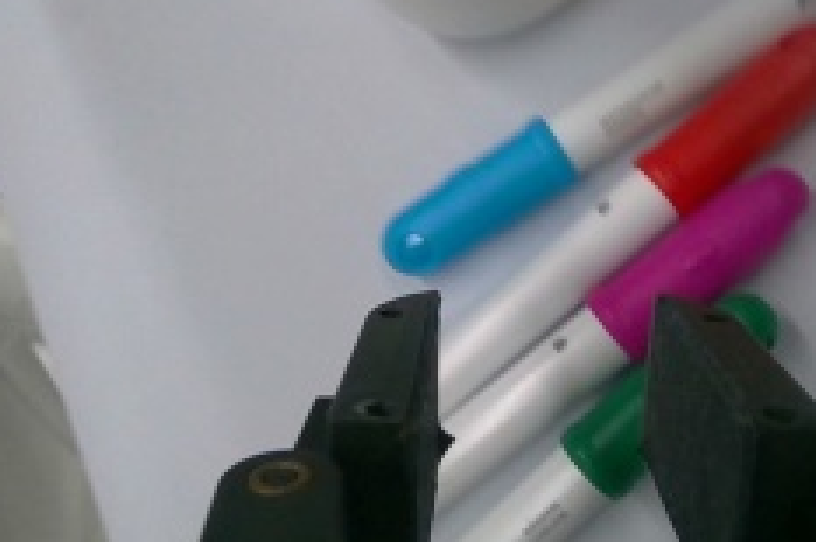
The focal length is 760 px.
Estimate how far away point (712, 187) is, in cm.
15.5
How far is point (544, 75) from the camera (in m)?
0.186
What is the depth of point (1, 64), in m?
0.267
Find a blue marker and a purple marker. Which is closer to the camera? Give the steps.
Blue marker: at (488, 197), depth ≈ 17.0 cm
Purple marker: at (730, 236), depth ≈ 14.9 cm
Depths: 14.9 < 17.0
Closer: purple marker
